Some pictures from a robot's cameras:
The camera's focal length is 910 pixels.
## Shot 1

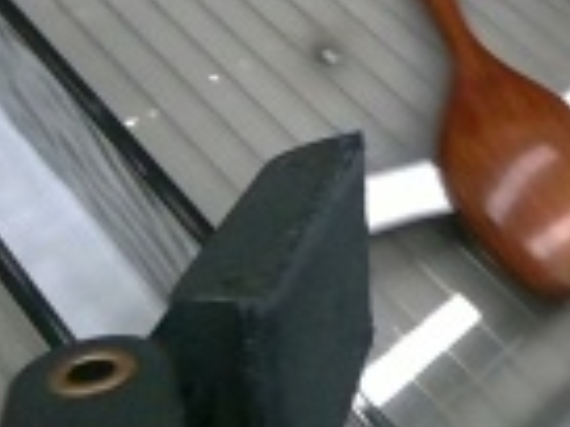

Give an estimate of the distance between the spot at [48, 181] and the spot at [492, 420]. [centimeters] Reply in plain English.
They're about 12.3cm apart.

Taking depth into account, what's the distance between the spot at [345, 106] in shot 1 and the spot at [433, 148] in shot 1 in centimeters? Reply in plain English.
Around 2.8cm.

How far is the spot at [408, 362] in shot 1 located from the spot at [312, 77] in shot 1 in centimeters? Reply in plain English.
Roughly 8.8cm.

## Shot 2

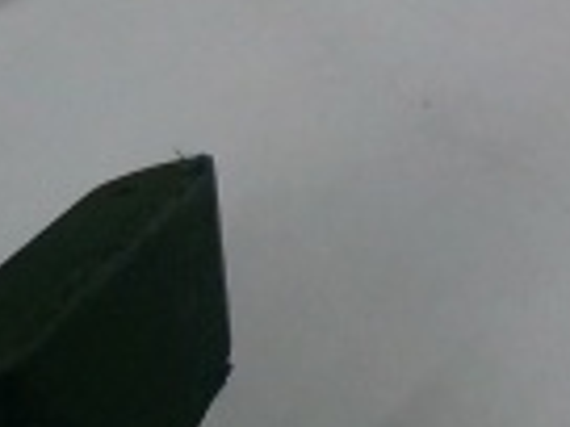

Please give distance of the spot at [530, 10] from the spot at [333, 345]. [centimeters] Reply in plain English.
Around 8.3cm, point to point.

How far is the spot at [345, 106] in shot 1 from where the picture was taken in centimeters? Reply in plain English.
About 25.1cm from the camera.

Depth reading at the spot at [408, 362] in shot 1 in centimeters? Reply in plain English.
Maybe 21.0cm.

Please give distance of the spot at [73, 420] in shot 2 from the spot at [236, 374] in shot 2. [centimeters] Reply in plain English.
6.7cm

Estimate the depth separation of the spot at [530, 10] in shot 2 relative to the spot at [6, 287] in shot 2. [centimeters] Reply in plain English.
The spot at [530, 10] in shot 2 is farther by 10.1cm.

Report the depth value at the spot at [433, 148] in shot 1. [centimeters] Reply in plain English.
Maybe 24.1cm.

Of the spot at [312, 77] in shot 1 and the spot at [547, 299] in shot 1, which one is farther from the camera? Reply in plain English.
The spot at [312, 77] in shot 1 is deeper.

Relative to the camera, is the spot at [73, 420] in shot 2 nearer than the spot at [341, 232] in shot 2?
yep

